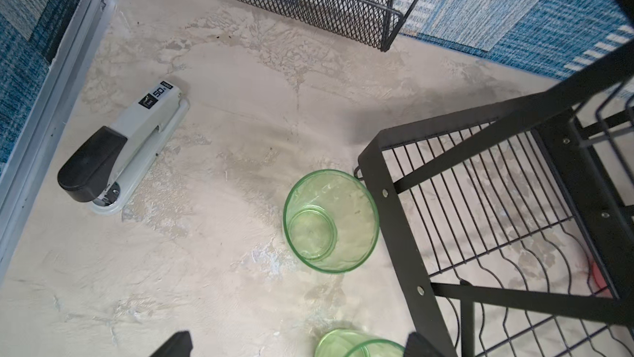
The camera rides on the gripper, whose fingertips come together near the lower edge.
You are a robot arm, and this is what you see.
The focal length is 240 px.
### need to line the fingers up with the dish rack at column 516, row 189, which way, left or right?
right

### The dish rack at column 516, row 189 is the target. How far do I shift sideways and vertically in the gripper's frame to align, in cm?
30.3 to the right; 4.5 down

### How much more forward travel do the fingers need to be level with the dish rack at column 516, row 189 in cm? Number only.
25.1

